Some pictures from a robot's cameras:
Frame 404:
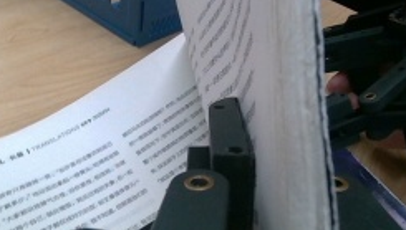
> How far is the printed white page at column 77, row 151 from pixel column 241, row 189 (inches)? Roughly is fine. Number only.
6
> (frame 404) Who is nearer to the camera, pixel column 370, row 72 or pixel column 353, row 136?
pixel column 353, row 136
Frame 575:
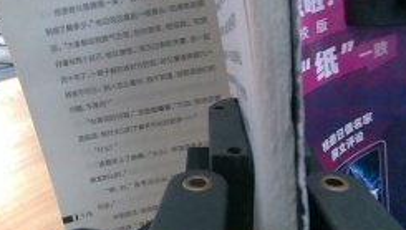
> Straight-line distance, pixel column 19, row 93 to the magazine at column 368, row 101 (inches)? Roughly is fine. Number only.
16
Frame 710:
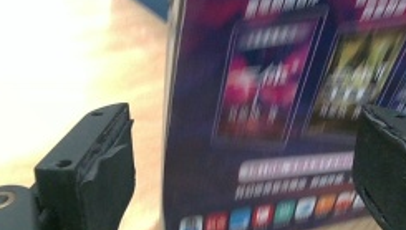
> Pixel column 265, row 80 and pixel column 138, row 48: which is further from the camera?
pixel column 138, row 48
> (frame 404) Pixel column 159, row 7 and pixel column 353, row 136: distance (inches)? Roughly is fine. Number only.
8
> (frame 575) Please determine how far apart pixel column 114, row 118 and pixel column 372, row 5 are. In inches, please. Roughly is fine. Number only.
5
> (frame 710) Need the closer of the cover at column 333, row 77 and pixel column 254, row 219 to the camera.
cover at column 333, row 77
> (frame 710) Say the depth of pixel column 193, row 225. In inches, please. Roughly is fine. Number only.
7
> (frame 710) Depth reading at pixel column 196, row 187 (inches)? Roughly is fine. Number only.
7
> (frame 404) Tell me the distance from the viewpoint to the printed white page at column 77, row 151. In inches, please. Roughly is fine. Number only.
8
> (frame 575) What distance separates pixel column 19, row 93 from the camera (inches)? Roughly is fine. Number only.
17
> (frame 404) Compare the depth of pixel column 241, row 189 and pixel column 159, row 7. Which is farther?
pixel column 159, row 7
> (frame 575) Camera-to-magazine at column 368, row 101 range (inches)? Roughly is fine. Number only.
6
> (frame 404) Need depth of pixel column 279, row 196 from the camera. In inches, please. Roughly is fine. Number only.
3
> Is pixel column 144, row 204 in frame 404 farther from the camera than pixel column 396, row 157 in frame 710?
Yes.
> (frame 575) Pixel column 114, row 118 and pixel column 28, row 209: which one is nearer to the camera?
pixel column 114, row 118
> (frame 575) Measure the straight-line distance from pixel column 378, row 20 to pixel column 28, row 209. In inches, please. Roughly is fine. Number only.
11
